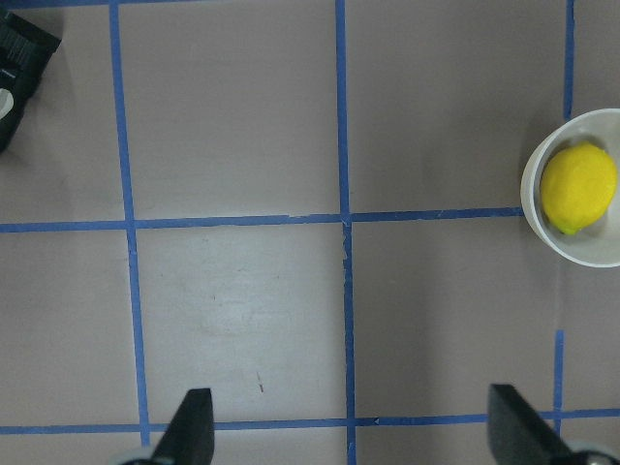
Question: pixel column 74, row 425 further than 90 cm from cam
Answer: Nope.

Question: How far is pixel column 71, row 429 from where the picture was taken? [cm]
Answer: 54.3 cm.

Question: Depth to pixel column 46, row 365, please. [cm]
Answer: 53.3 cm.

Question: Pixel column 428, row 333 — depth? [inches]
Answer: 20.7 in.

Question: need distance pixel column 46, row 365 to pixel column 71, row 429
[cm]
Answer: 8.4 cm.

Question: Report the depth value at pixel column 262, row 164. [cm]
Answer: 49.3 cm.

